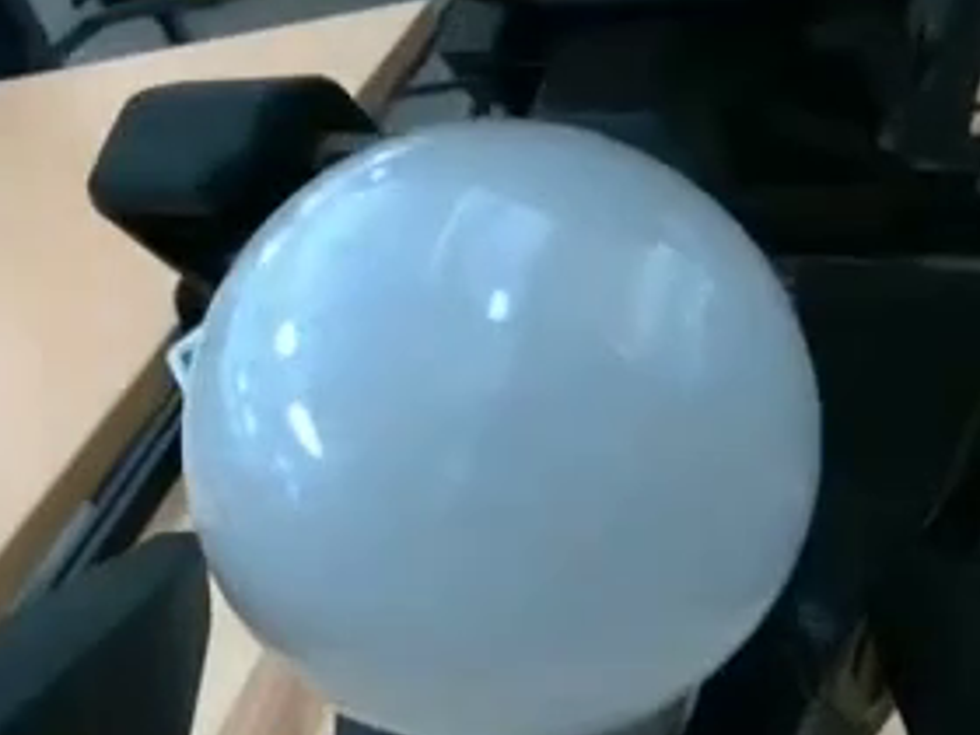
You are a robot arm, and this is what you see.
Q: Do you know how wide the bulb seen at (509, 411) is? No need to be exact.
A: ~0.05 metres
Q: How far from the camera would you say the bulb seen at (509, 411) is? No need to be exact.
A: ~0.08 metres
